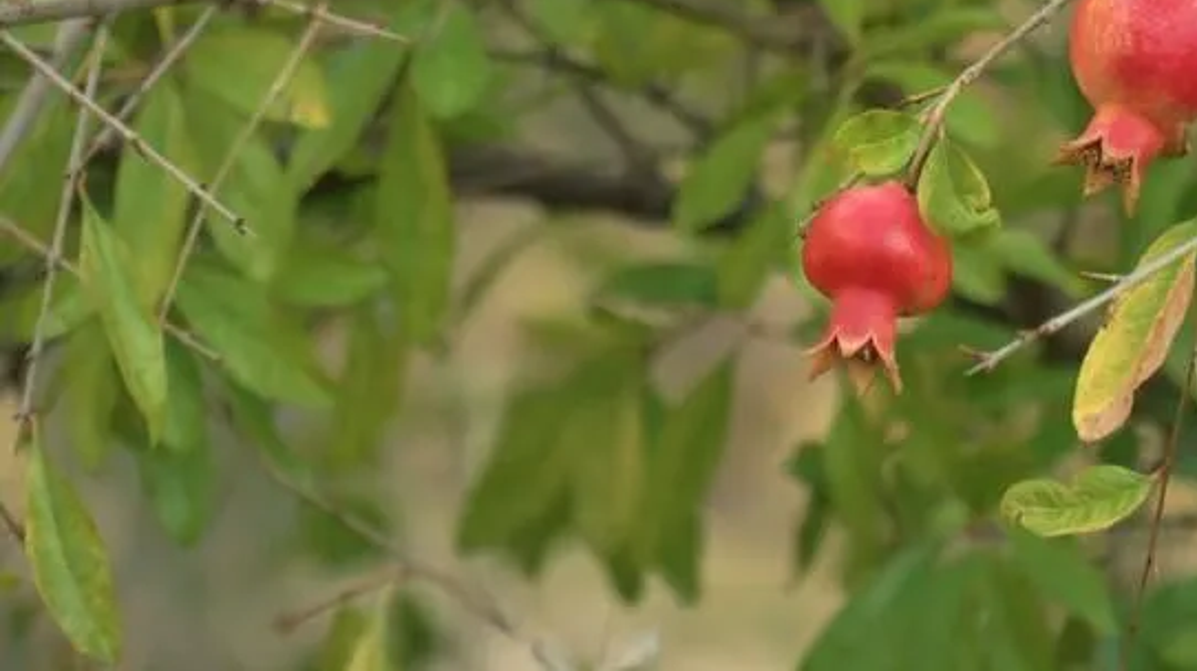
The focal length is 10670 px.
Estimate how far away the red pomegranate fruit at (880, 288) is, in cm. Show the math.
Edge pixels: (892, 179), (893, 388)
Real span ≈ 4.2 cm
Span in pixels = sqrt((893 - 892)^2 + (388 - 179)^2) = 209 px
Distance = focal length * real span / span in pixels = 10670 * 4.2 / 209 = 214.4 cm
